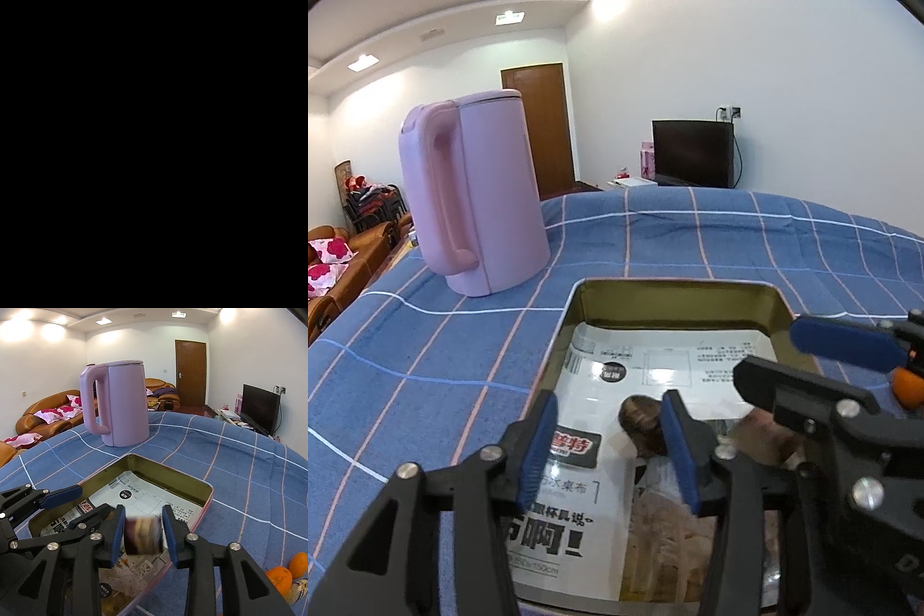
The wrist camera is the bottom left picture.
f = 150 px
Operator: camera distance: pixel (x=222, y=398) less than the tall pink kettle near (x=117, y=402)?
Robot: No.
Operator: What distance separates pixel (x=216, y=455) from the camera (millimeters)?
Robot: 309 millimeters.
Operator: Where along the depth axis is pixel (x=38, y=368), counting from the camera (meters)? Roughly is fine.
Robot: 1.73 meters.
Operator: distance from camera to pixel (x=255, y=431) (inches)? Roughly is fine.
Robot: 53 inches.
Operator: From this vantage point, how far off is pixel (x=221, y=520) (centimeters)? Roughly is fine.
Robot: 18 centimeters.
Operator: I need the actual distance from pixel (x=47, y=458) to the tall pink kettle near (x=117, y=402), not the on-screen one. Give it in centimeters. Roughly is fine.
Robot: 22 centimeters.
